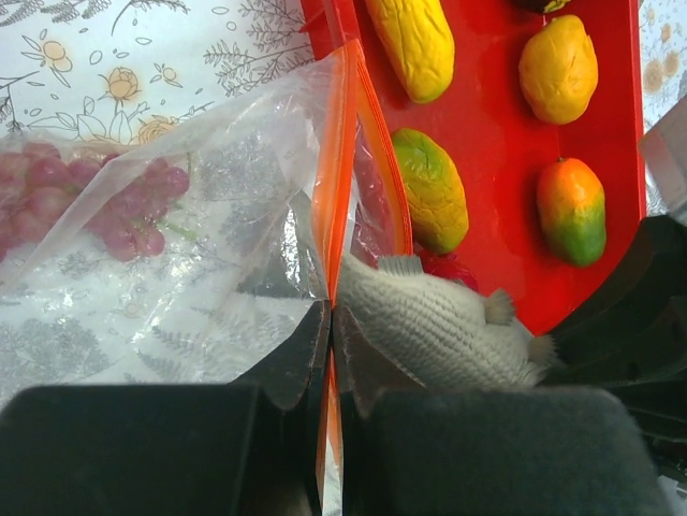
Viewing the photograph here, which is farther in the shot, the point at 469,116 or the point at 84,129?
the point at 469,116

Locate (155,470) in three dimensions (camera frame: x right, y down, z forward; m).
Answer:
(-0.012, 0.014, 0.029)

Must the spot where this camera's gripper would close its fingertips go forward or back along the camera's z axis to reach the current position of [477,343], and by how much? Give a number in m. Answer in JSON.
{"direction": "forward", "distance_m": 0.064}

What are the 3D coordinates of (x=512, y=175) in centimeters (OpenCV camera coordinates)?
(17.7, -8.6, 41.9)

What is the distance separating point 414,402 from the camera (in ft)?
0.104

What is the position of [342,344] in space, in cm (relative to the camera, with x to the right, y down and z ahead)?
(0.2, 2.0, 10.2)

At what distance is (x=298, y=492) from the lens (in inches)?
2.44

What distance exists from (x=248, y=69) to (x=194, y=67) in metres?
0.037

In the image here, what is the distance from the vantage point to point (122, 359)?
28.6cm

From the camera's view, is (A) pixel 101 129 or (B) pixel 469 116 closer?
(A) pixel 101 129

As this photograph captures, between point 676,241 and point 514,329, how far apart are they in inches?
3.24

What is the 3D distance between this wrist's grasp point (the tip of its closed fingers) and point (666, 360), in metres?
0.130

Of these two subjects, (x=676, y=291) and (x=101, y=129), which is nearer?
(x=676, y=291)

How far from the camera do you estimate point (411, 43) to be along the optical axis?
30.2cm

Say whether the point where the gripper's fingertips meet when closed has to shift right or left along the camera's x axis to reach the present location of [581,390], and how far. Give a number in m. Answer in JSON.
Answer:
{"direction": "right", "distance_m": 0.021}

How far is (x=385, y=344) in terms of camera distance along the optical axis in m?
0.203

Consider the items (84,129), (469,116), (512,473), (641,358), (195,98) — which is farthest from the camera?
(469,116)

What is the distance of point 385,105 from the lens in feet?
1.127

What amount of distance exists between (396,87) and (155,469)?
1.177 feet

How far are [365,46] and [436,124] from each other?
0.296 ft

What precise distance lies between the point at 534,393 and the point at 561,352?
8.67 inches

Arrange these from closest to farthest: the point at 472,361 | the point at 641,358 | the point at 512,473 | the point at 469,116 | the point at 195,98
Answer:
the point at 512,473, the point at 641,358, the point at 472,361, the point at 195,98, the point at 469,116

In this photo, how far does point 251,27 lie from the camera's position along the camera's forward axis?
291 millimetres

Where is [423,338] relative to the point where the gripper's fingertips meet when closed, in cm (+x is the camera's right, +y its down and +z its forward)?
(4.5, 1.9, 5.7)

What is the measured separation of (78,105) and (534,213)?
413 mm

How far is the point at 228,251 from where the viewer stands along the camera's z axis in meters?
0.307

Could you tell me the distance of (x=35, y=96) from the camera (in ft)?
0.798
